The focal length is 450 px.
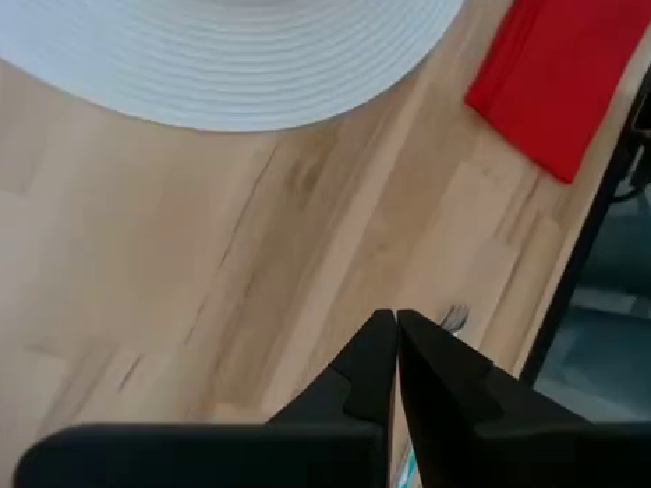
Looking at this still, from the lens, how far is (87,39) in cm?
23.8

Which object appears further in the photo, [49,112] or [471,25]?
[471,25]

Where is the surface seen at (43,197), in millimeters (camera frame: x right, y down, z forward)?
(-146, -24, 243)

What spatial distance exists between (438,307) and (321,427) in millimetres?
312

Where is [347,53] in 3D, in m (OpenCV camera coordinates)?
(0.014, -0.119, 0.282)

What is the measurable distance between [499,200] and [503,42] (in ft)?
0.367

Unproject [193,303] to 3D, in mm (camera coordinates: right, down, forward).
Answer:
(-79, 36, 275)

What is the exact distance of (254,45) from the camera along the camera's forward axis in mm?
263

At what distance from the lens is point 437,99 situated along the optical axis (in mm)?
309

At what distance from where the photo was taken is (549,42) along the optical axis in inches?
12.65

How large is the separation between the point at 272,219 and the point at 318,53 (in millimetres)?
105

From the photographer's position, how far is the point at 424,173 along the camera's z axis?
0.314 m

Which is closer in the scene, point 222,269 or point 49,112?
point 49,112

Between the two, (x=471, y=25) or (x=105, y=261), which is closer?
(x=105, y=261)

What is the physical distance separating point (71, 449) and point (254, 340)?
0.856ft

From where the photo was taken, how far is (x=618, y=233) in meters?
0.438

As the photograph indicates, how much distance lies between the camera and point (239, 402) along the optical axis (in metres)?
0.292

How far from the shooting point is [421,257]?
0.322 m

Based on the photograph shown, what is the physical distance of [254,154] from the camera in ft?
0.902

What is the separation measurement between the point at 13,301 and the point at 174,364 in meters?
0.090

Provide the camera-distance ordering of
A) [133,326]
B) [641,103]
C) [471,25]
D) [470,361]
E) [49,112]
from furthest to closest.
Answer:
[641,103] > [471,25] > [133,326] > [49,112] > [470,361]

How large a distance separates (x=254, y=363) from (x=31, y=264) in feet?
0.444

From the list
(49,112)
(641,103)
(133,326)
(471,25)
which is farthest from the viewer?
(641,103)
